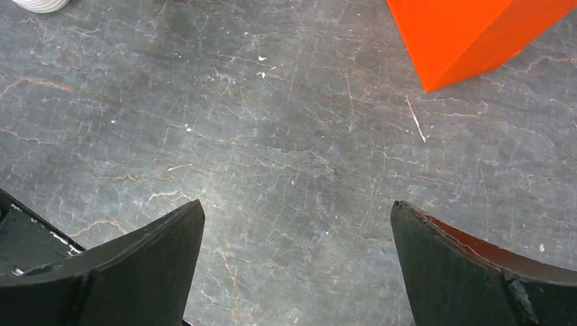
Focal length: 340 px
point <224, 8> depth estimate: 49.8 cm.
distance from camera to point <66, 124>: 48.2 cm.
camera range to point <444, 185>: 43.4 cm.
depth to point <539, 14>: 30.7 cm.
